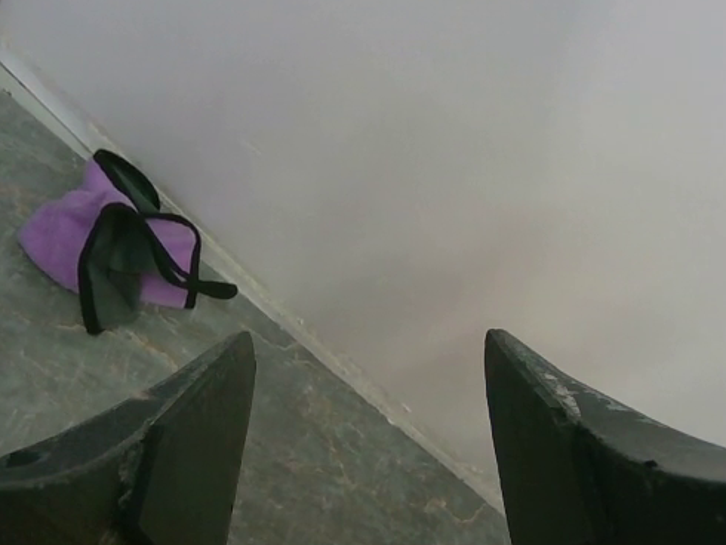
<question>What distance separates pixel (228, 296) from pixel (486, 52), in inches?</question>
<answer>12.2 in</answer>
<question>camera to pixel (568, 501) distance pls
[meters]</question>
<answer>0.085 m</answer>
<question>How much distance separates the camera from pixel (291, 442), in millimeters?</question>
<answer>565 mm</answer>
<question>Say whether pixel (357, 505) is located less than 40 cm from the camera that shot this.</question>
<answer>no</answer>
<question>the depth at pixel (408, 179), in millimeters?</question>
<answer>486 mm</answer>
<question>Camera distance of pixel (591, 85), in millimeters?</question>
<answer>396 mm</answer>
